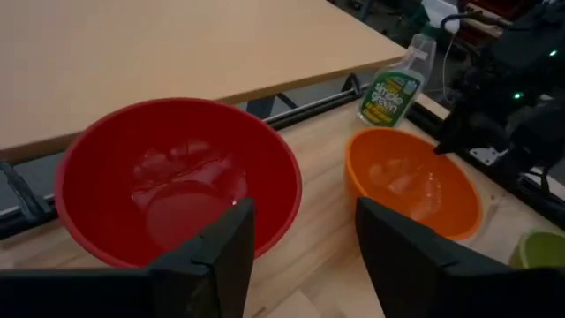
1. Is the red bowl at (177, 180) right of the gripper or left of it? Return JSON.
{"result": "left"}
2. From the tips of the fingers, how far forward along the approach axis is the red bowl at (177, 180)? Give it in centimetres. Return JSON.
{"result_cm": 28.8}
